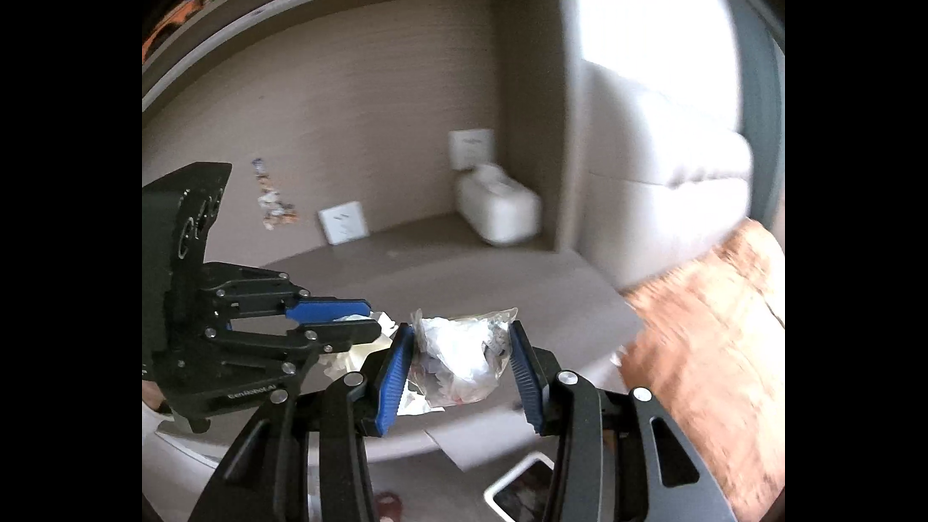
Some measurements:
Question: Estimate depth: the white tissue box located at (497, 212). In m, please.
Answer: 0.429

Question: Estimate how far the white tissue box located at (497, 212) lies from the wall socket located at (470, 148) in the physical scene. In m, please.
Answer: 0.183

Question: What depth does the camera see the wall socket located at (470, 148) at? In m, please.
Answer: 0.514

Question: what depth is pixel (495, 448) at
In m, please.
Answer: 0.499

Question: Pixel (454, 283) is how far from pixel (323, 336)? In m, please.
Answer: 0.275

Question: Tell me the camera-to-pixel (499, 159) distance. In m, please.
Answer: 0.545

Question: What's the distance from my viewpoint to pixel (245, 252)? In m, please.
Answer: 0.460

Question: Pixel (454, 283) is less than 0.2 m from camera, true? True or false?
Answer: False

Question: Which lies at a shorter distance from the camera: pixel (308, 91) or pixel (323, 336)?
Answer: pixel (323, 336)

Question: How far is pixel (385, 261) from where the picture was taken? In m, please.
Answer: 0.457

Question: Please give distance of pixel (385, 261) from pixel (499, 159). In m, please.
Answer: 0.330

